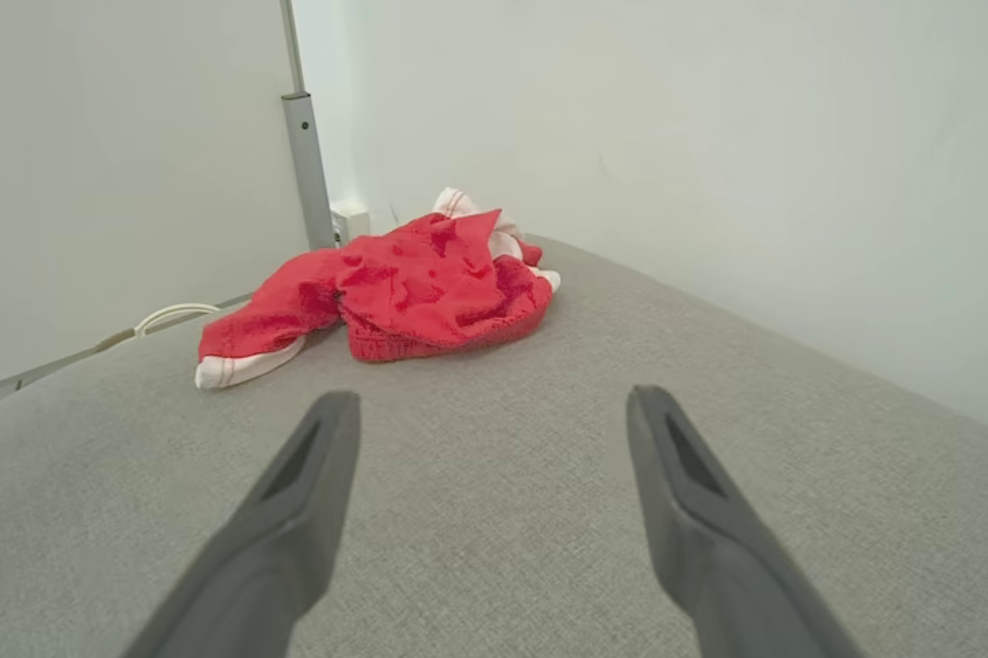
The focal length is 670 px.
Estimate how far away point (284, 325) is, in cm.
41.6
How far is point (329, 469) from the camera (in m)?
0.093
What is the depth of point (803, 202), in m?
0.557
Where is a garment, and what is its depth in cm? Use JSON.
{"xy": [435, 288], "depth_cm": 42.5}
